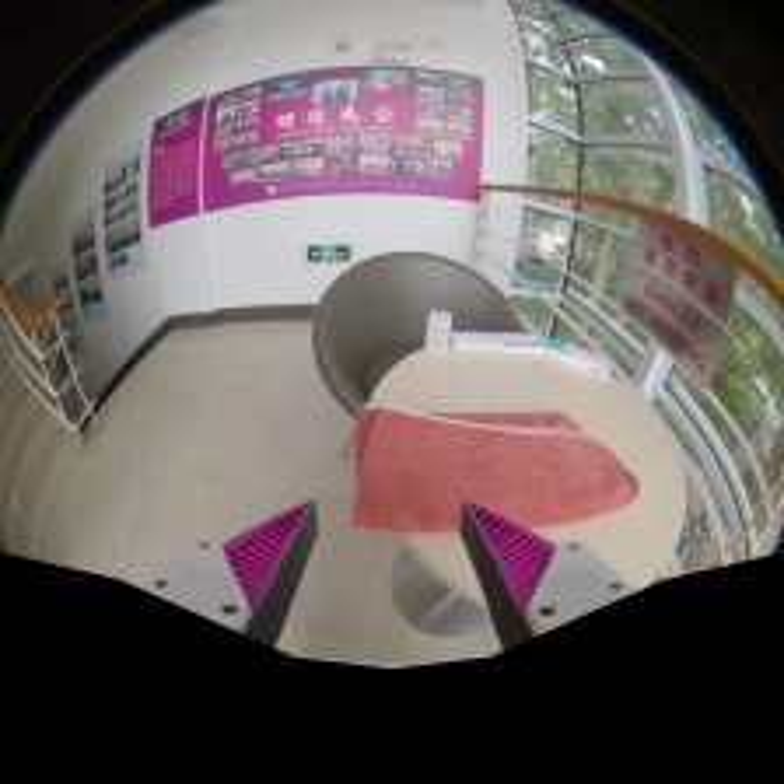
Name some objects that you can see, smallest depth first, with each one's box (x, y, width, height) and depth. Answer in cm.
- red towel: [354, 410, 286, 122], 33.9 cm
- white small box: [427, 312, 25, 42], 56.0 cm
- white small box: [550, 340, 59, 38], 59.8 cm
- white long box: [452, 329, 94, 25], 61.8 cm
- gray chair: [392, 550, 102, 87], 80.9 cm
- gray chair: [312, 252, 210, 164], 115.2 cm
- green exit sign: [308, 245, 42, 17], 217.7 cm

